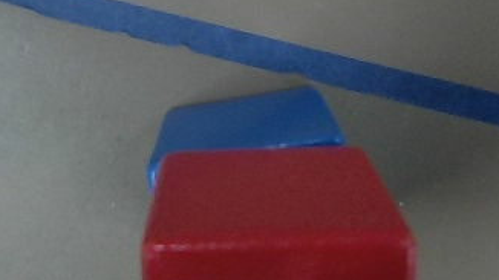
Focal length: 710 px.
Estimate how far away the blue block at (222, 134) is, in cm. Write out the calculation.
True span: about 4.9 cm
Edges: (153, 151), (327, 110)
Apparent span = sqrt((327 - 153)^2 + (151 - 110)^2) = 179 px
Depth = focal length * true span / apparent span = 710 * 4.9 / 179 = 19.4 cm
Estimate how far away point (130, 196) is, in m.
0.229
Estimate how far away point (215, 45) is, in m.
0.216
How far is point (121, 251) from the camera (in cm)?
23.4
